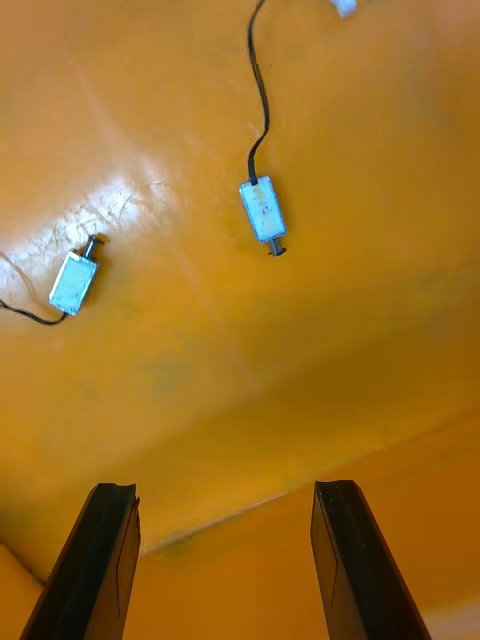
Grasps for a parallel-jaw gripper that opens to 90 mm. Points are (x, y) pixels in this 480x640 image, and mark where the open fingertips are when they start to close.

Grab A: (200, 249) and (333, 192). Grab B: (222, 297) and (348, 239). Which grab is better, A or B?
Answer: A

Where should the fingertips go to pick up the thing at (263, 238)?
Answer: [[216, 222], [304, 187]]

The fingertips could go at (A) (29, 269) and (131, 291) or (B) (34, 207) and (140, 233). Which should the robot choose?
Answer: A

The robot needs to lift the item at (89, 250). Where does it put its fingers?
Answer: [[39, 253], [123, 292]]

